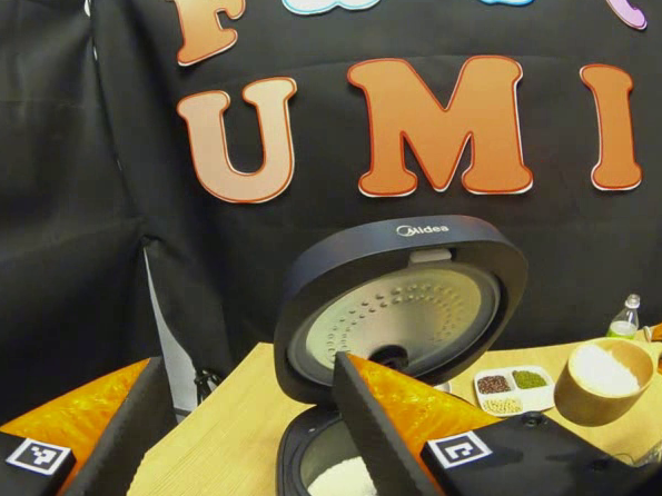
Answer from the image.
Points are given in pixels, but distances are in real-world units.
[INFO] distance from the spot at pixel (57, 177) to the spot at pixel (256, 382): 682 millimeters
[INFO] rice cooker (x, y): (399, 307)
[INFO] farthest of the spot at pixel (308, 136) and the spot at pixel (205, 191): the spot at pixel (205, 191)
